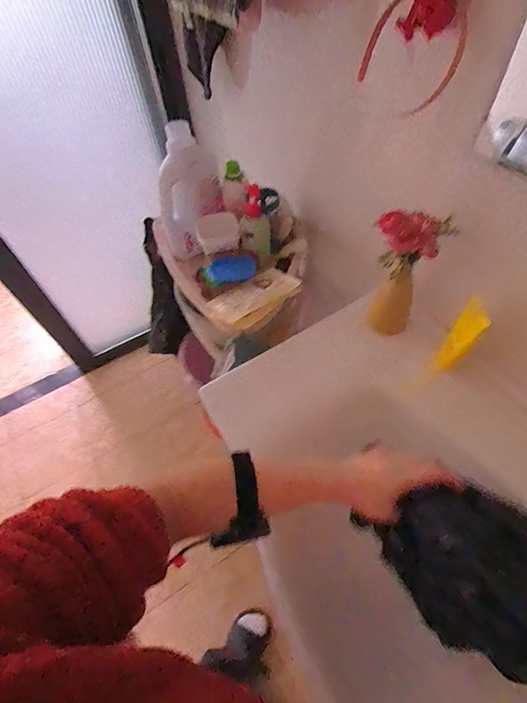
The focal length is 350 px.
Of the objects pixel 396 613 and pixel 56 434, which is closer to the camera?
pixel 396 613

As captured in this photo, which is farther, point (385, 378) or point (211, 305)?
point (211, 305)

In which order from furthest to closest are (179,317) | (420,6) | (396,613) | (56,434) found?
(56,434) > (179,317) > (396,613) > (420,6)

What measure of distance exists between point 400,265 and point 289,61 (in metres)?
0.560

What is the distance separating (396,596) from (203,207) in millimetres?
808

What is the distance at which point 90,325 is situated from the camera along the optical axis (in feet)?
4.720

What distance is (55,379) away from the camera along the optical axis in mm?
1565

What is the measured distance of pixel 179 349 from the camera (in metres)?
1.170

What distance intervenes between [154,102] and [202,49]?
15.10 inches

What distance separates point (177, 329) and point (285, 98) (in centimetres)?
67.5

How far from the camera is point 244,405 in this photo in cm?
64.0

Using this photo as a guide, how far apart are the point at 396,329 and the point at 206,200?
0.476m

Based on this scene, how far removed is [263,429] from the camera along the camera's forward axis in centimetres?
64.5

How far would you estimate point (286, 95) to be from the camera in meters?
0.829

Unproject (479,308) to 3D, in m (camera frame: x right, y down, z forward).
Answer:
(0.314, -0.063, 0.514)

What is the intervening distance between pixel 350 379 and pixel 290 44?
0.667 metres

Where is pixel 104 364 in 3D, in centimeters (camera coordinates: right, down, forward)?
(-73.1, 5.9, 163.2)

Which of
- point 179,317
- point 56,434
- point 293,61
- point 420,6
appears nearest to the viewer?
point 420,6

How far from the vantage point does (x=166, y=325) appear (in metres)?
1.095

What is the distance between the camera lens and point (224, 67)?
801mm

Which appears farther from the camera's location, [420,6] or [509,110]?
[509,110]

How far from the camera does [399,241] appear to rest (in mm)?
501

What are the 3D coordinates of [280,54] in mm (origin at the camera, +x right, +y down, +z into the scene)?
(36, -620, 741)
